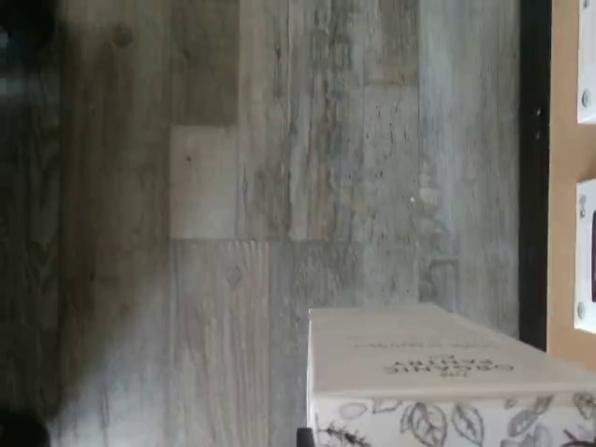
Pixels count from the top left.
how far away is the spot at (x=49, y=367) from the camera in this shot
About 0.528 m.
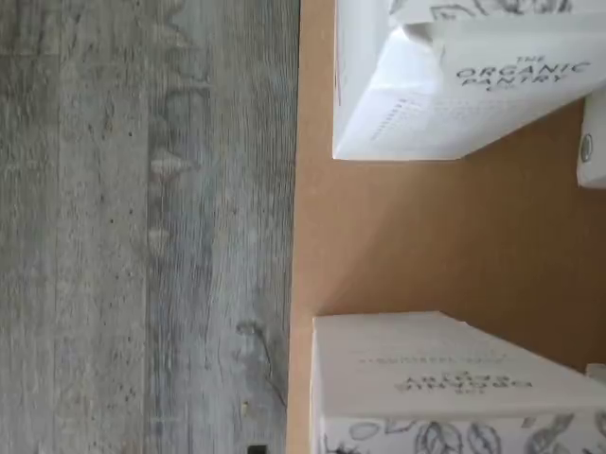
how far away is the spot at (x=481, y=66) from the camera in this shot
About 0.128 m.
